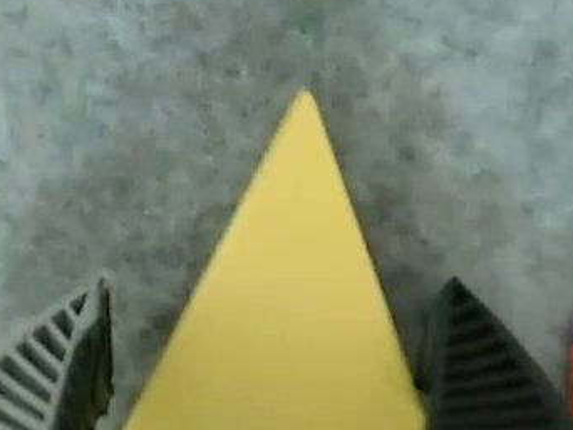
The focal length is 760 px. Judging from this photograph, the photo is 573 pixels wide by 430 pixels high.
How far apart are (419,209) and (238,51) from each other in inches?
0.93

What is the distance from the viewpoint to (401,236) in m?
0.08

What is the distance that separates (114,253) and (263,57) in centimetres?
2.5

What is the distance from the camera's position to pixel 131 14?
73mm

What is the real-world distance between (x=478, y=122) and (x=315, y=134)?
17mm

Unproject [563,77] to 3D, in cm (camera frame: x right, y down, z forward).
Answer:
(2.6, -1.3, 7.7)

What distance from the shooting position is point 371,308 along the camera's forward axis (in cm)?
7.2

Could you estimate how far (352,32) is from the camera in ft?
0.25

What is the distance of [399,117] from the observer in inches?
3.00

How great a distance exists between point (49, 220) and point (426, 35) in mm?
41

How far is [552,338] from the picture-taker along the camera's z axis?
8.0 cm

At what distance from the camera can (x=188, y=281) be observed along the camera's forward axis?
77 mm

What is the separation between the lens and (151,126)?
0.07 m

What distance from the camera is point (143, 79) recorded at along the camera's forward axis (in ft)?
0.24

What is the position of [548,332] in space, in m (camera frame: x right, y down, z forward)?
(0.026, 0.012, 0.080)

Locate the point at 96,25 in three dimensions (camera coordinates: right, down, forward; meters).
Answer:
(-0.019, -0.019, 0.073)

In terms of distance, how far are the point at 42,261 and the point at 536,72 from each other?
0.05 meters
